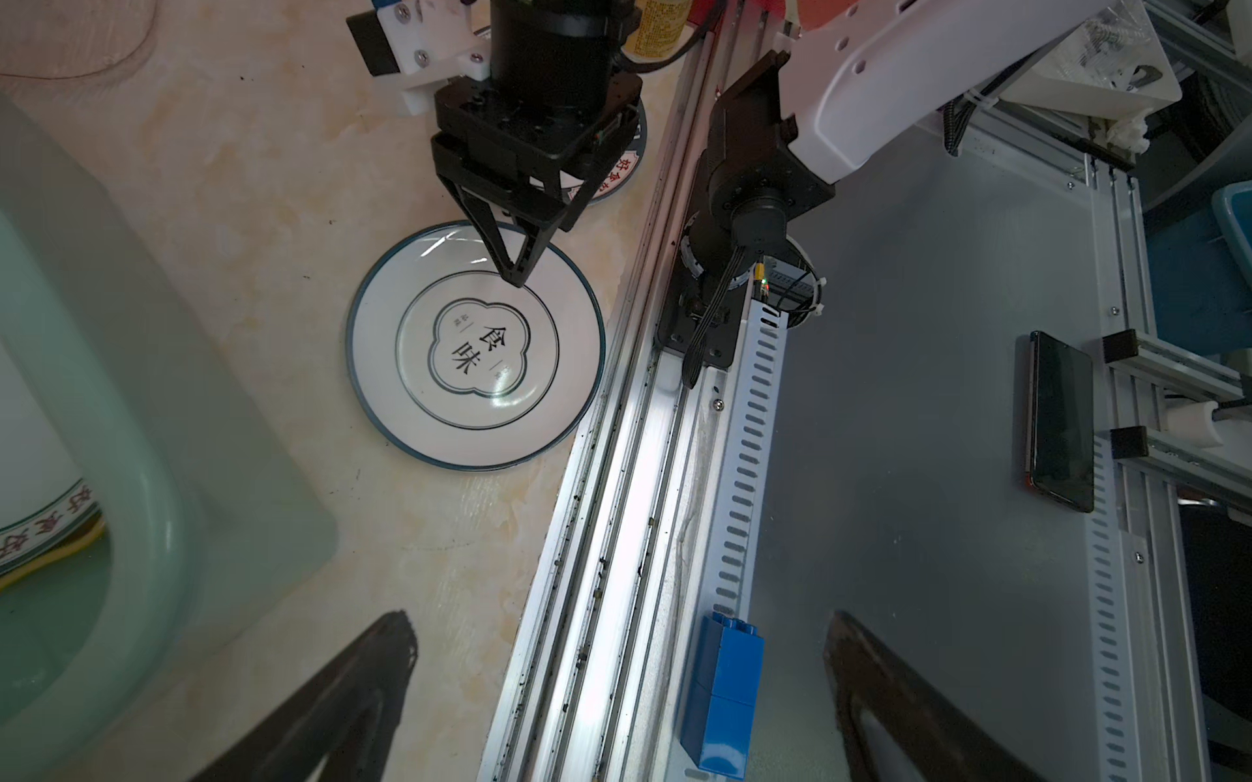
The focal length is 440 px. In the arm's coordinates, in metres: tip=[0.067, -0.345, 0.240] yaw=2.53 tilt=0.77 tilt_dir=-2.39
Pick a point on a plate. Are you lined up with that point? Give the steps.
Plate: at (476, 360)
Where the gripper would land, going straight down: (548, 556)
Offset right in the image ≈ -0.059 m
Offset up in the image ≈ 0.132 m
Image right, in the arm's axes = (cos(yaw), sin(yaw)) = (cos(2.53), sin(2.53)) = (-0.819, 0.574)
Image up, in the arm's axes = (-sin(yaw), cos(yaw)) = (-0.574, -0.819)
Move = offset right * image right + offset up * image up = -0.059 * (-0.819, 0.574) + 0.132 * (-0.574, -0.819) = (-0.027, -0.142) m
New position = tip + move = (0.067, -0.345) + (-0.027, -0.142) = (0.040, -0.487) m
Length of the move = sqrt((-0.027)^2 + (-0.142)^2) = 0.145 m
Lined up (within 0.02 m)? 0.145 >= 0.02, so no
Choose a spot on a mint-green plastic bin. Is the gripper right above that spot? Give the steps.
Mint-green plastic bin: at (154, 463)
Where the gripper would land, going straight down: (548, 556)
Offset right in the image ≈ -0.117 m
Offset up in the image ≈ 0.036 m
Image right, in the arm's axes = (cos(yaw), sin(yaw)) = (cos(2.53), sin(2.53)) = (-0.819, 0.574)
Image up, in the arm's axes = (-sin(yaw), cos(yaw)) = (-0.574, -0.819)
Move = offset right * image right + offset up * image up = -0.117 * (-0.819, 0.574) + 0.036 * (-0.574, -0.819) = (0.075, -0.097) m
New position = tip + move = (0.067, -0.345) + (0.075, -0.097) = (0.142, -0.442) m
Length of the move = sqrt(0.075^2 + (-0.097)^2) = 0.123 m
Lined up (within 0.02 m)? 0.123 >= 0.02, so no
